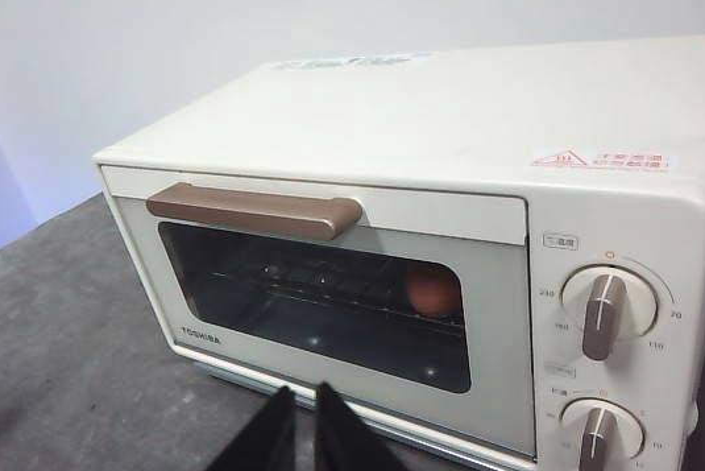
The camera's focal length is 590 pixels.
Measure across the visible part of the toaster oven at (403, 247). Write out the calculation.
True size ≈ 28.1 cm
Edge pixels: (403, 54), (403, 441)
Apparent size = 441 - 54 = 387 px
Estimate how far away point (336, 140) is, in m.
0.335
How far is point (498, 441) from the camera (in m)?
0.338
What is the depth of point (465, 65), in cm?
40.6
